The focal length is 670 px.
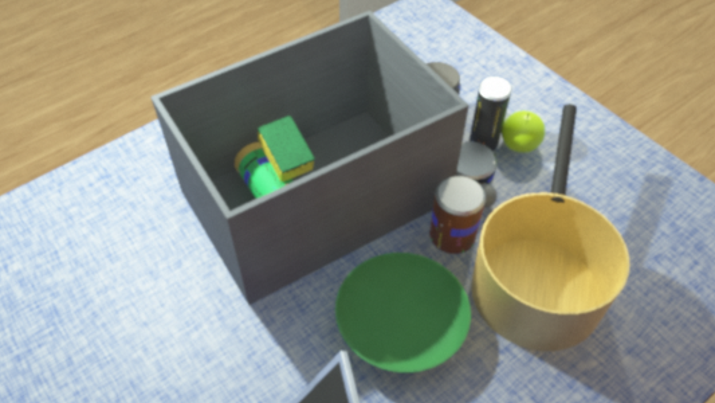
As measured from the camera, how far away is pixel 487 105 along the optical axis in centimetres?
111.4

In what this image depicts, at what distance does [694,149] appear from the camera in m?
2.15

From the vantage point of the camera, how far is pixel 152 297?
3.343 feet

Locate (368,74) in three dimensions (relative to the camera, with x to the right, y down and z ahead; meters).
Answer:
(0.019, -0.223, 1.189)

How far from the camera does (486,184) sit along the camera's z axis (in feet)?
3.64

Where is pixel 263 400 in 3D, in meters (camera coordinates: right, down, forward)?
(-0.129, 0.273, 0.921)

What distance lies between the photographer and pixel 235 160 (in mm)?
1126

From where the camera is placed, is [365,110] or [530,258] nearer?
[530,258]

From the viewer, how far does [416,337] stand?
977mm

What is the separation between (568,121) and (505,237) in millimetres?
203

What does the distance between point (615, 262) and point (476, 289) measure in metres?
0.20

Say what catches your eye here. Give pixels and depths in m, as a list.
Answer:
- can [490,112]: 1.123 m
- sponge [286,148]: 1.058 m
- bowl [403,312]: 1.002 m

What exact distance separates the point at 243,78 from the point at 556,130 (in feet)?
1.89

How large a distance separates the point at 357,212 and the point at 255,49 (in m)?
1.61

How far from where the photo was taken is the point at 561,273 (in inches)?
41.17

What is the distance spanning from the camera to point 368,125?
1.24 meters
